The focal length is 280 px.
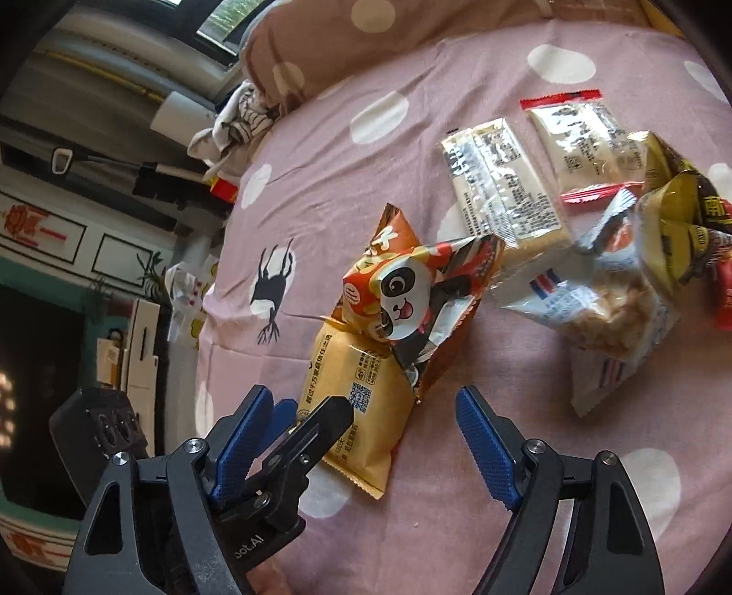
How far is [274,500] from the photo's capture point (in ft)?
0.262

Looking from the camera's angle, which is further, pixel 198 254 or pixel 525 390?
pixel 198 254

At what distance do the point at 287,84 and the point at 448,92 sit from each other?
0.332 meters

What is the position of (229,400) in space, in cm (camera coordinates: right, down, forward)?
(-13.6, 8.8, 25.4)

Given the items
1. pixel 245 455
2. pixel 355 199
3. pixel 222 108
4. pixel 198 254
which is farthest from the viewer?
pixel 198 254

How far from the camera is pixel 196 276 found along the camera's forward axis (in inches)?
26.76

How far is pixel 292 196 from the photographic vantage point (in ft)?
0.901

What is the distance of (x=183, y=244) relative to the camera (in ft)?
6.064

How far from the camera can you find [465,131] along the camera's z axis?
0.152 metres

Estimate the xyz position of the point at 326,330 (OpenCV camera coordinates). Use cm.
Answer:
(-2.2, 1.0, 16.7)

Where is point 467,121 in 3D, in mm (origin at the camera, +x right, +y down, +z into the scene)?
(78, -144, 166)

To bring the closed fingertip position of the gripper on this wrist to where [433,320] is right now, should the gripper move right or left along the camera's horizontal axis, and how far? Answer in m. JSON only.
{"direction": "right", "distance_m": 0.029}

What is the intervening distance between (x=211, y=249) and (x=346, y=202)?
4.753 ft

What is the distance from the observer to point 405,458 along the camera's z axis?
0.471 feet

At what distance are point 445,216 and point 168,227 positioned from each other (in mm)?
2383

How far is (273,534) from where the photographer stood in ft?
0.253

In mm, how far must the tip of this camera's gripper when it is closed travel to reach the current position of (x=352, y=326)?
38

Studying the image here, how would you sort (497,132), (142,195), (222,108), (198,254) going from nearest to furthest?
(497,132)
(222,108)
(142,195)
(198,254)

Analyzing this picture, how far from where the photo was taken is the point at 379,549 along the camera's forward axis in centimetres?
13.1

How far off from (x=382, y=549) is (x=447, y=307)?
0.496 ft

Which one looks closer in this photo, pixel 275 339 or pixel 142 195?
pixel 275 339

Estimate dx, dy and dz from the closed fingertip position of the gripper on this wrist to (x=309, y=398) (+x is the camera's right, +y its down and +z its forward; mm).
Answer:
(-35, 16, 35)

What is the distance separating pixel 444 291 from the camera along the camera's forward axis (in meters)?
0.117

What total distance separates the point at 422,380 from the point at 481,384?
37mm

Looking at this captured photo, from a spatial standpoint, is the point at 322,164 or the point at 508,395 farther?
the point at 322,164

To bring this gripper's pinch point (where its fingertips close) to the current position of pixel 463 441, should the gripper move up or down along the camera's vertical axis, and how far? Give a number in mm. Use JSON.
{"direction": "down", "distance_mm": 29}

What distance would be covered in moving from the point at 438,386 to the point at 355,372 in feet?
0.148
